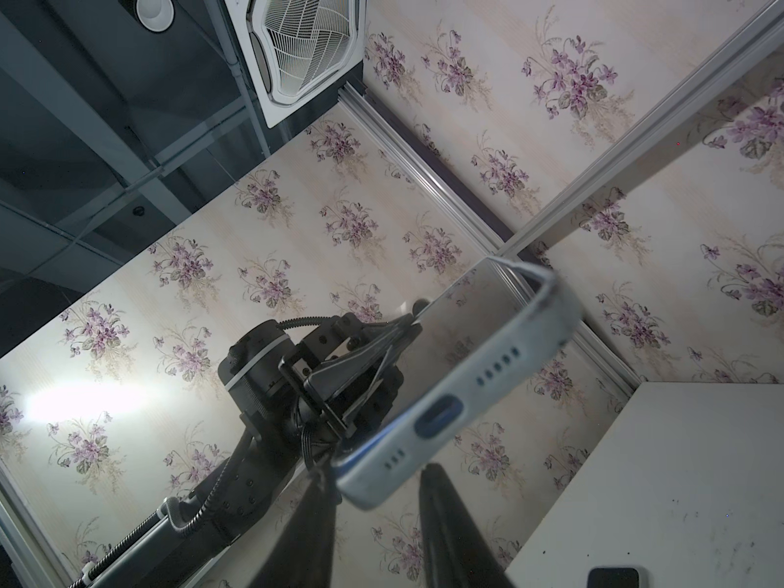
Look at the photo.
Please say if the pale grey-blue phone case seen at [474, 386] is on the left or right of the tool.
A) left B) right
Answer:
B
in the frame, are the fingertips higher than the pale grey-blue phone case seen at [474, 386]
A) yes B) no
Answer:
B
